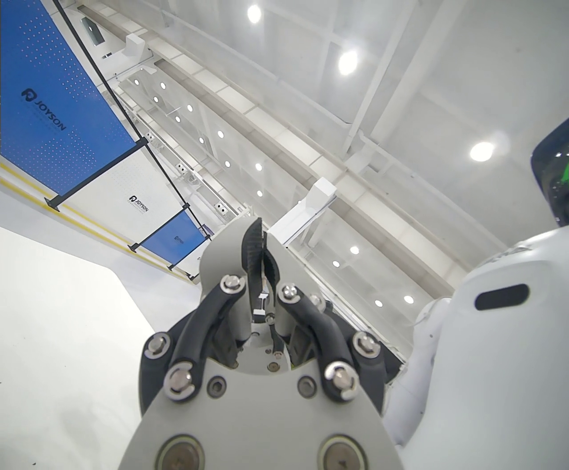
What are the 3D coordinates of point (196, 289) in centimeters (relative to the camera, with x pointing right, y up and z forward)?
(-177.0, -125.1, 513.5)

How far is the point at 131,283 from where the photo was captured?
234.7 cm

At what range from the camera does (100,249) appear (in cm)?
221.6

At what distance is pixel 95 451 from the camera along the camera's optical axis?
24.3 cm

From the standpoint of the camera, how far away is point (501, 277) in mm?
234

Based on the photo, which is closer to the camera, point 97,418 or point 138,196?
point 97,418

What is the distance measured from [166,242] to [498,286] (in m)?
4.184

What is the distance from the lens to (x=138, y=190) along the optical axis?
2.604 metres

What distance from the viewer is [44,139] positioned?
1.548 metres

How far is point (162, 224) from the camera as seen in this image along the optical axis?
3.402 metres

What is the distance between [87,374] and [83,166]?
93.18 inches

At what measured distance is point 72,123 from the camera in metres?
1.628

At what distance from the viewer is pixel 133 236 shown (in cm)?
311.7

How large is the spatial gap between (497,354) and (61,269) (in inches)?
29.61

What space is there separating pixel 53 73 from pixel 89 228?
1.562 m

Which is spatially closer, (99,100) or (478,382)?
(478,382)

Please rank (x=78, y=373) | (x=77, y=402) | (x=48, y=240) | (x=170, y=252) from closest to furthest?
(x=77, y=402)
(x=78, y=373)
(x=48, y=240)
(x=170, y=252)

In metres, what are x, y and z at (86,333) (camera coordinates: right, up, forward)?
(-0.357, -0.187, 0.394)

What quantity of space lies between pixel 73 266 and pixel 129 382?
12.58 inches

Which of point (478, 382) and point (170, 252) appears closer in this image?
point (478, 382)

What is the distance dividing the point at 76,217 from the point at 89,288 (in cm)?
239.2

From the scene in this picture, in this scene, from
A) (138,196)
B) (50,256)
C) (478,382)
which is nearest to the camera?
(478,382)

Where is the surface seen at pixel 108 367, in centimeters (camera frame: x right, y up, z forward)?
(-30.5, -24.4, 38.0)
